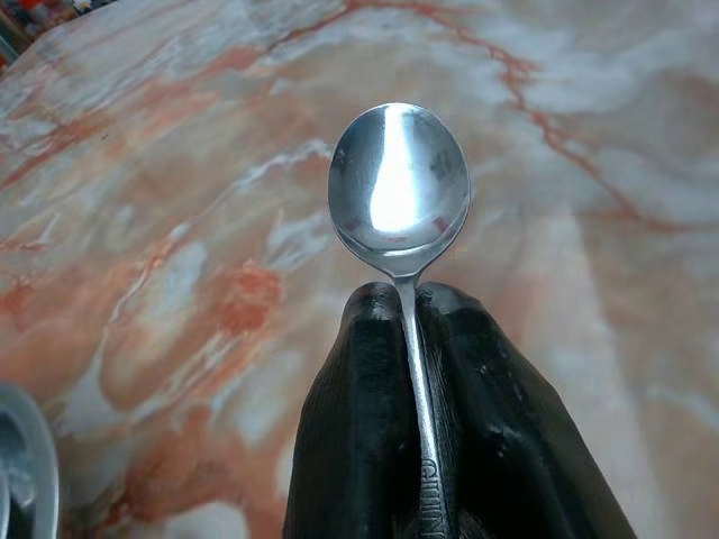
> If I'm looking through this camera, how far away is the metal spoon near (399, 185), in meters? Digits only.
0.120
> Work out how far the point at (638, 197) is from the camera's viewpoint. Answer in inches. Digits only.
7.5
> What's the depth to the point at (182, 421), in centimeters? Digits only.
19.7
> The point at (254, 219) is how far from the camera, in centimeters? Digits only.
26.5
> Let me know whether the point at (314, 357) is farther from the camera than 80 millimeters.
Yes
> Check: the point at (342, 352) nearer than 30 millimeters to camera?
No
